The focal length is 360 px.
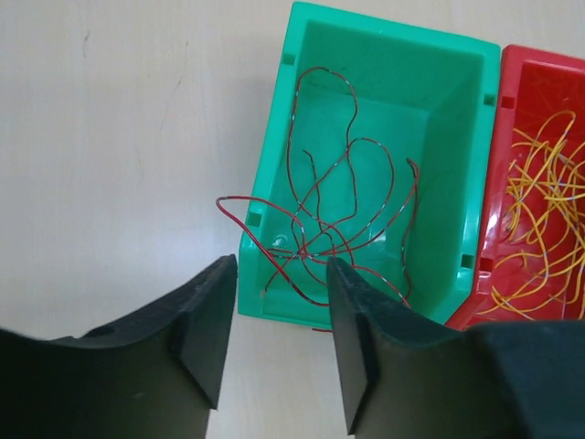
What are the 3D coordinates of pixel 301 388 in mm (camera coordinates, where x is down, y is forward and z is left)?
(116, 252, -4)

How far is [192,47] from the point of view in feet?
0.900

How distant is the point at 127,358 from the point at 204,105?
23.9 centimetres

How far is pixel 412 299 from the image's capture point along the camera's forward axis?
0.244m

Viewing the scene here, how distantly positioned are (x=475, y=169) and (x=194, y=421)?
0.582 ft

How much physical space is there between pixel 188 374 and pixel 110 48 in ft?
0.898

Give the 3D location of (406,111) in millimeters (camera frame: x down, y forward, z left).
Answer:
(-87, 273, -85)

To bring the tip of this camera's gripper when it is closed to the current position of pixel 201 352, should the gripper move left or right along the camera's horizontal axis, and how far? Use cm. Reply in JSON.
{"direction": "left", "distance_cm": 2.3}

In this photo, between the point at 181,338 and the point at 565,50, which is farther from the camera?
the point at 565,50

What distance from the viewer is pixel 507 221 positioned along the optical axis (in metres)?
0.262

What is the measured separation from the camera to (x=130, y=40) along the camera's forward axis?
0.274 m

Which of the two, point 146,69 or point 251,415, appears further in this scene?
point 146,69

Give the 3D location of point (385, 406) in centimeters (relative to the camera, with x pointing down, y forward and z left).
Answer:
(3.8, 7.4, -1.9)

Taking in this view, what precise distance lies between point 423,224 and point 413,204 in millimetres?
28

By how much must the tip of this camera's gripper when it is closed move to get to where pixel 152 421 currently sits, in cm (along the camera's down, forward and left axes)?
(2.5, -7.4, 2.4)

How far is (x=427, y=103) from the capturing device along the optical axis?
0.261 m

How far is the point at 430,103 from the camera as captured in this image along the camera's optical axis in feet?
0.854

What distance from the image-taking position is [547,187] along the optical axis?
0.865 feet

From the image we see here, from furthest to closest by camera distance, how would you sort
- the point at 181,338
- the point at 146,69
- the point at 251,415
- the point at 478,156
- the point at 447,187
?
1. the point at 146,69
2. the point at 251,415
3. the point at 447,187
4. the point at 478,156
5. the point at 181,338

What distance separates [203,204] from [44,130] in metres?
0.133

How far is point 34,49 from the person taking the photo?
27.1 cm

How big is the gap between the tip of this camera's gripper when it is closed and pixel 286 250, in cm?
10.8

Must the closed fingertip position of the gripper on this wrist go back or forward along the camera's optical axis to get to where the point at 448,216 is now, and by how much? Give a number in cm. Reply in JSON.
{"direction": "forward", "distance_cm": 5.6}

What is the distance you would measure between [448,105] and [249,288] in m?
0.179

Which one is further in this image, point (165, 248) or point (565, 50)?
point (565, 50)

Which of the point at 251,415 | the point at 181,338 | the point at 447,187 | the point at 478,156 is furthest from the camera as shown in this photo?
the point at 251,415

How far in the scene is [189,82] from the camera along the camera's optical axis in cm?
27.1
